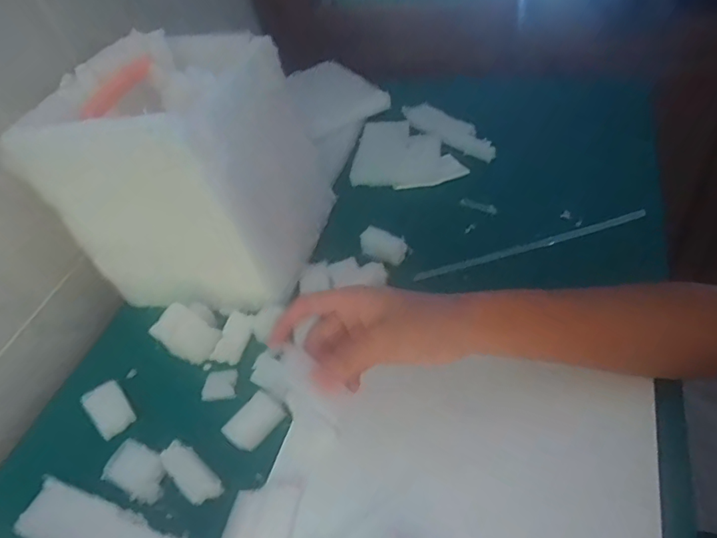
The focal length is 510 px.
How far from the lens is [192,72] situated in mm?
481

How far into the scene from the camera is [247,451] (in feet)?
1.51

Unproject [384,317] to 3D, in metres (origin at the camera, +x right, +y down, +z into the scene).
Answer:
(0.020, 0.036, 0.381)

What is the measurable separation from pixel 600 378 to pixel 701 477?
0.86m

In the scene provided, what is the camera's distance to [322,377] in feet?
1.32

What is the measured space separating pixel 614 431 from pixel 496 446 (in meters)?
0.10

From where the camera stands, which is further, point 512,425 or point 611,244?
point 611,244

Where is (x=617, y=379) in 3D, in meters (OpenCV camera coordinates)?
(0.220, 0.093, 0.424)

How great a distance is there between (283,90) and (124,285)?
0.28 metres

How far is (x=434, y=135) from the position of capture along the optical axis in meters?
0.74

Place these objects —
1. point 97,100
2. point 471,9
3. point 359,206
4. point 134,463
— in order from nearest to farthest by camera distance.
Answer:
1. point 134,463
2. point 97,100
3. point 359,206
4. point 471,9

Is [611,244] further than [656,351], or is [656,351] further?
[611,244]

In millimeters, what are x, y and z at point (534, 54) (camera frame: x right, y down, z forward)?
(363, -439, 1036)

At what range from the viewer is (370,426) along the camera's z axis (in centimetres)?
43.5

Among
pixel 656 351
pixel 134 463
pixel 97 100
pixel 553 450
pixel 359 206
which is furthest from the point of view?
pixel 359 206

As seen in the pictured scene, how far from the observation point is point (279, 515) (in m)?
0.41

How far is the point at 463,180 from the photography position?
66.2 centimetres

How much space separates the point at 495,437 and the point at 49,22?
2.057 feet

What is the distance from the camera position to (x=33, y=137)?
46.6 centimetres

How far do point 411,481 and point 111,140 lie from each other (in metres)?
0.38

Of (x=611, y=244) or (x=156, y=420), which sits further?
(x=611, y=244)

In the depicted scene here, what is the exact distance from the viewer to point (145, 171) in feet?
1.55

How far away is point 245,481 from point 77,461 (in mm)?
162
